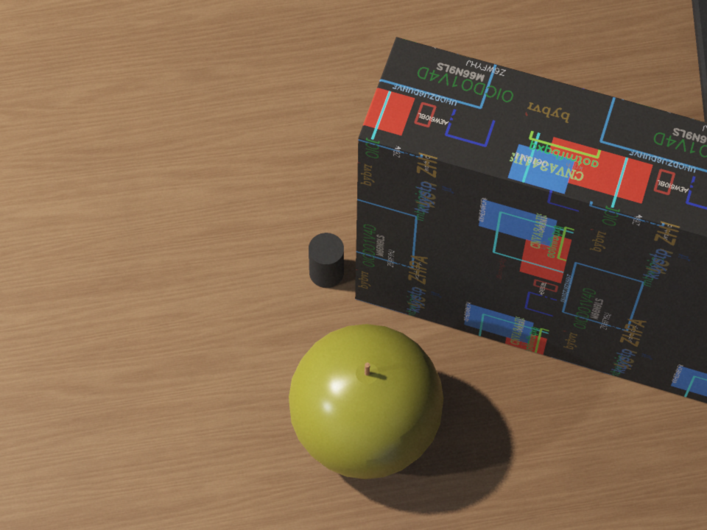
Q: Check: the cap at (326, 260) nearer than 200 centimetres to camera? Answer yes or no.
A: yes
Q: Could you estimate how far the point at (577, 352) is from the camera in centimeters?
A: 95.6
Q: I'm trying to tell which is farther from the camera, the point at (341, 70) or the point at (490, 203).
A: point at (341, 70)
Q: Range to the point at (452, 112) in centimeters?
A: 83.8
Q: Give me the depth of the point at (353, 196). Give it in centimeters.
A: 101.5
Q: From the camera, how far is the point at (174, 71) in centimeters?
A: 105.0
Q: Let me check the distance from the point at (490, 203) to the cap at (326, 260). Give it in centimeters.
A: 14.3
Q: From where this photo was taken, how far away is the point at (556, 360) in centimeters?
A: 97.1
